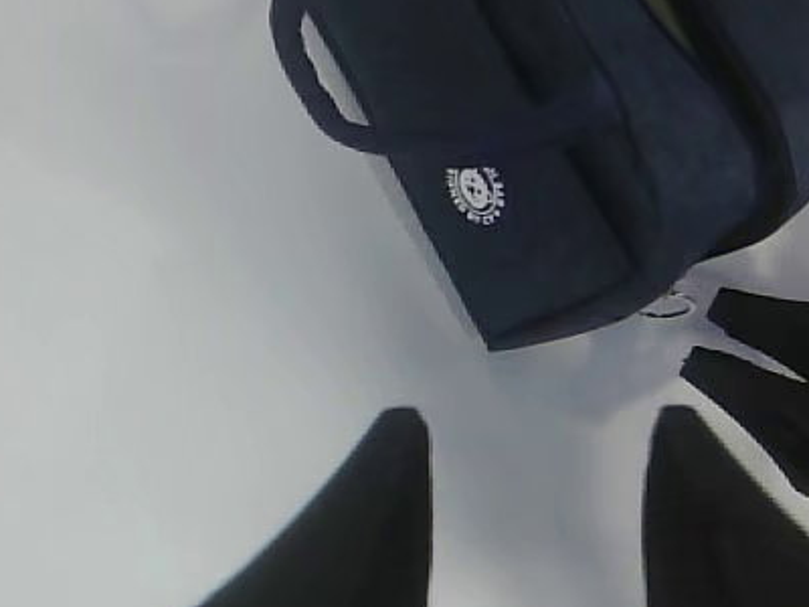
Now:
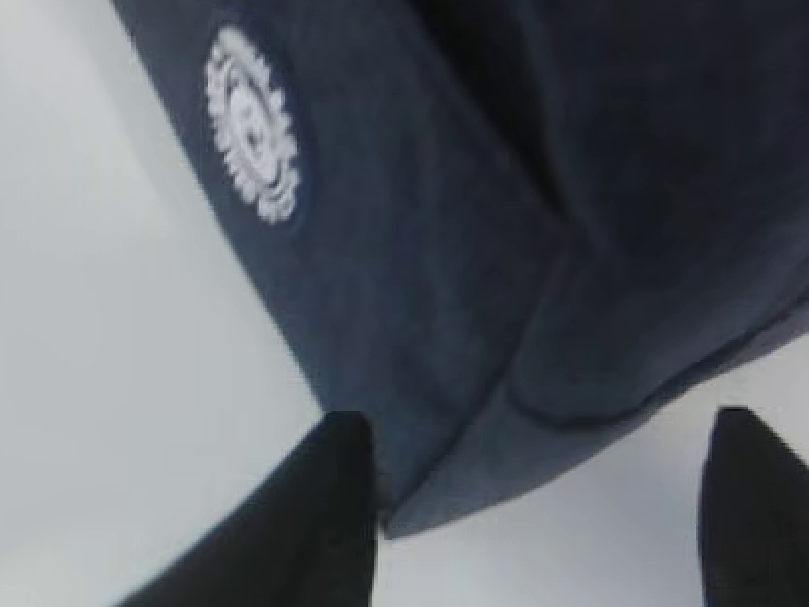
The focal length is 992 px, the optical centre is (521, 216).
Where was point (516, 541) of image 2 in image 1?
[492, 389]
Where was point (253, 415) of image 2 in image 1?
[369, 297]
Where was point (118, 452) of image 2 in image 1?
[296, 300]
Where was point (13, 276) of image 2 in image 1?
[247, 190]
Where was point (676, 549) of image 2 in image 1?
[567, 409]
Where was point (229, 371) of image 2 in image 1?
[359, 271]
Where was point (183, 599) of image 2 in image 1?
on the gripper
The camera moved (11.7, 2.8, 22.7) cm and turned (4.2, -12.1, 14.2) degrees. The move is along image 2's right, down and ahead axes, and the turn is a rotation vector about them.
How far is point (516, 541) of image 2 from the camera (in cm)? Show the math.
Same point in image 1: (492, 389)
Lens distortion: small
With the camera's turn undone = (492, 389) rotated by (-4.2, 12.1, -14.2) degrees = (757, 444)
Parallax in x = 757 - 516 = 241 px
Pixels from centre = 757 - 521 = 236 px
Depth = (focal length × move right - pixels from centre × move ahead) / parallax = (992 × 11.7 - 236 × 22.7) / 241 = (11606.4 - 5357.2) / 241 = 6249.2 / 241 = 25.9 cm
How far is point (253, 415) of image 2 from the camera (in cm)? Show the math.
Same point in image 1: (369, 297)
Lens distortion: small
With the camera's turn undone = (369, 297) rotated by (-4.2, 12.1, -14.2) degrees = (611, 378)
Parallax in x = 611 - 253 = 358 px
Pixels from centre = 611 - 521 = 90 px
Depth = (focal length × move right - pixels from centre × move ahead) / parallax = (992 × 11.7 - 90 × 22.7) / 358 = (11606.4 - 2043) / 358 = 9563.4 / 358 = 26.7 cm
